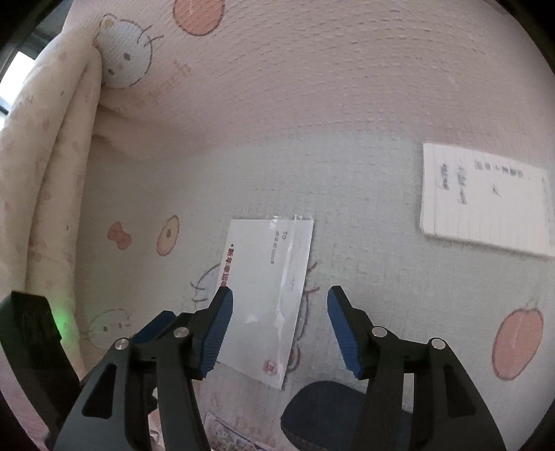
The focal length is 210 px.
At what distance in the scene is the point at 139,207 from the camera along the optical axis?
0.329m

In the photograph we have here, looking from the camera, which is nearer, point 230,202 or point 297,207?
point 297,207

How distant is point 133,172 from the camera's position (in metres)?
0.316

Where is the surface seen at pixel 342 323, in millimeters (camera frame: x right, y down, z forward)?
(30, 43, 91)

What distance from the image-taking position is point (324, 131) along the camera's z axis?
0.620ft

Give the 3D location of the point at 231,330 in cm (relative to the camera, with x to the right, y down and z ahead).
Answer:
(-4.3, 9.1, 17.9)

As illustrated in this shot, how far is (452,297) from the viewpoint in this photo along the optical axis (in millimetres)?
103

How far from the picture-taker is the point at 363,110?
0.502ft

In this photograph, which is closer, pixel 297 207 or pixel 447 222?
pixel 447 222

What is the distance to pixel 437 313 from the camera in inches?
4.15

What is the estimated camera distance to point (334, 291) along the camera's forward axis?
108 millimetres

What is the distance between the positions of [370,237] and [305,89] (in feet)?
0.449

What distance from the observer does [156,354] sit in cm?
6.3

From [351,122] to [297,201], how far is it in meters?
0.092

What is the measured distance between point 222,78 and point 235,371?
285mm

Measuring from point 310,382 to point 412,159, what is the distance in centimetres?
19.5

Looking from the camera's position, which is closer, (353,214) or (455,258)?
(455,258)

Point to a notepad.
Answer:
(486, 205)
